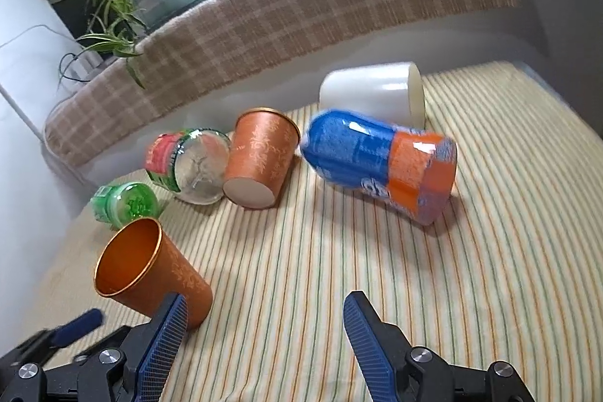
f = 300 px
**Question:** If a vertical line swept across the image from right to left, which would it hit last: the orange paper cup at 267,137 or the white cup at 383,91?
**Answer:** the orange paper cup

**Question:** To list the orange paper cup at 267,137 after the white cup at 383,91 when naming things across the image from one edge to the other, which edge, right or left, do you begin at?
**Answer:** right

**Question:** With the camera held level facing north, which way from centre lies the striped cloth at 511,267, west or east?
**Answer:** east

